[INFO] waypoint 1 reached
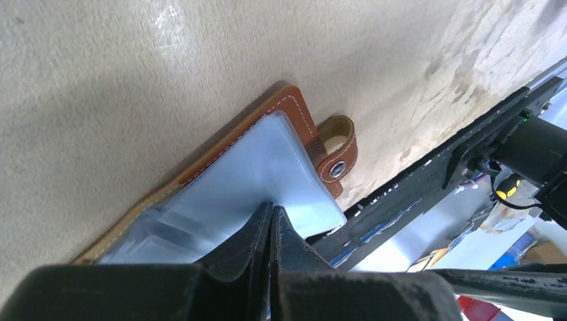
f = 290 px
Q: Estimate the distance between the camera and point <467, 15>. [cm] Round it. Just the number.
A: 16
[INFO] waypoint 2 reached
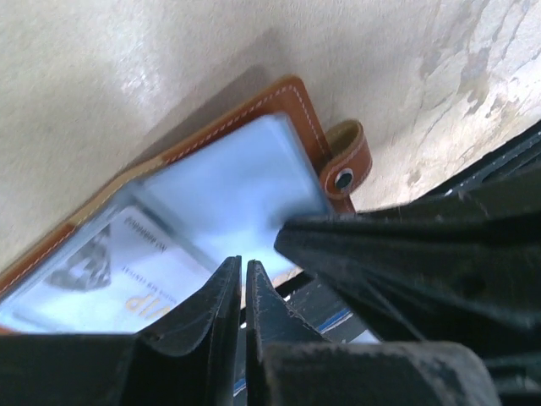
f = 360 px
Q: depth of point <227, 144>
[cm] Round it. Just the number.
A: 13
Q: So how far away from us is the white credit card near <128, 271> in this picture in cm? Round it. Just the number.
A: 15
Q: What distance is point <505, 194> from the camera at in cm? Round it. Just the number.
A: 11
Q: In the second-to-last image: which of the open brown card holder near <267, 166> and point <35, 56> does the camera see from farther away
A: open brown card holder near <267, 166>
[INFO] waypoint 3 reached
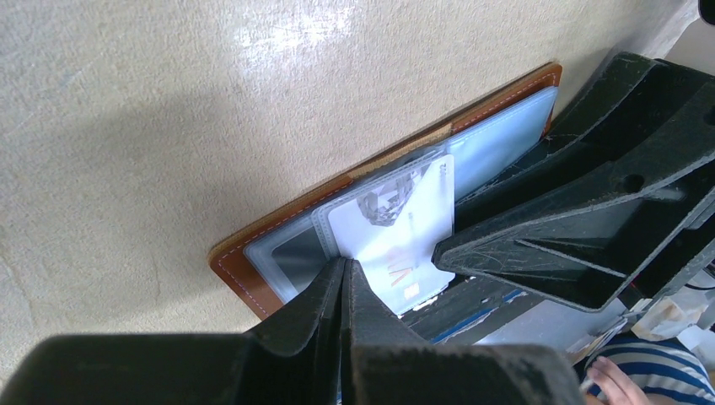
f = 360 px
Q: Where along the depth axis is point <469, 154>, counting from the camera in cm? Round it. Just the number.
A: 15
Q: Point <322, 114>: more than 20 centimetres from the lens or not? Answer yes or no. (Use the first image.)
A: No.
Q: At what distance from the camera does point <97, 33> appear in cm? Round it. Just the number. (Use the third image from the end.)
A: 7
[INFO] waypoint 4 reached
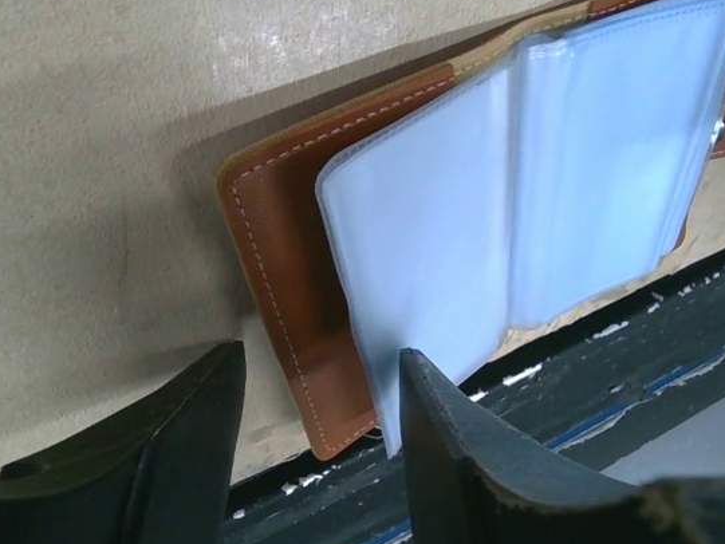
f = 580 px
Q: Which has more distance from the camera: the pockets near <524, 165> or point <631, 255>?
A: point <631, 255>
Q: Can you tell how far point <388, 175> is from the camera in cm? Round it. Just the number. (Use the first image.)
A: 24
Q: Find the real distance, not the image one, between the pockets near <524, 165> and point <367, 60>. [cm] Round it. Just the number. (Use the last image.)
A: 5
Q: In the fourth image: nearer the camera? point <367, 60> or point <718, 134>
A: point <367, 60>
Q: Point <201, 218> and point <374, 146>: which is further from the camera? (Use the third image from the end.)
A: point <374, 146>
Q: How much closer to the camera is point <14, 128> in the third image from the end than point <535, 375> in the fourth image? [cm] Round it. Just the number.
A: 12
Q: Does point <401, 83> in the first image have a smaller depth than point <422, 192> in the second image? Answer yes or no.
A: Yes.
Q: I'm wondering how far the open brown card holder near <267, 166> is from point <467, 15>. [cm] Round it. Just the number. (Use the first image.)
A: 15
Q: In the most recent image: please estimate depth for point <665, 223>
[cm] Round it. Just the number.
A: 19
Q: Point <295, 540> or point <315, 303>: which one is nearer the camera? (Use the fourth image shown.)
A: point <315, 303>
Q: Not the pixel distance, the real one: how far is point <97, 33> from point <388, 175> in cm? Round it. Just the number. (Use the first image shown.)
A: 22
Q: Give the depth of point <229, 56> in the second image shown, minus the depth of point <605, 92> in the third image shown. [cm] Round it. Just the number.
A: -3
